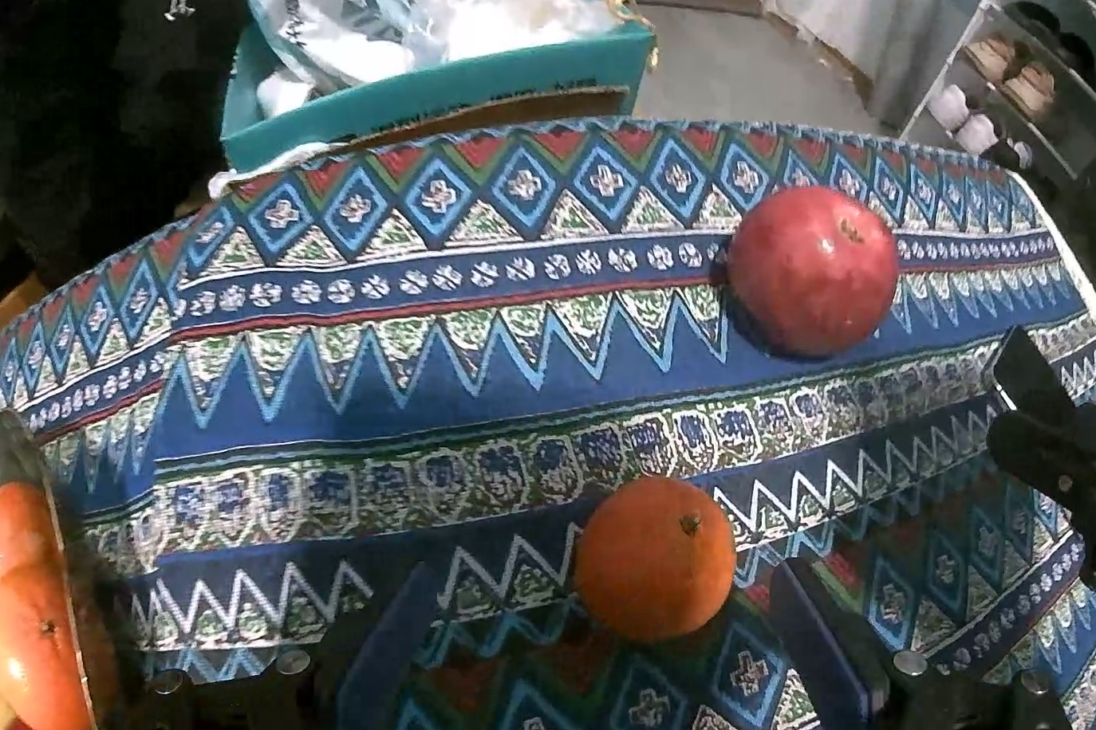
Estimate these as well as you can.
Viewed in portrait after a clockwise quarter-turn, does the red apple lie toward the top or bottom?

bottom

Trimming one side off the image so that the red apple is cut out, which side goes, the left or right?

right

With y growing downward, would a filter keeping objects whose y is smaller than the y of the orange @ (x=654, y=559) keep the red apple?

yes

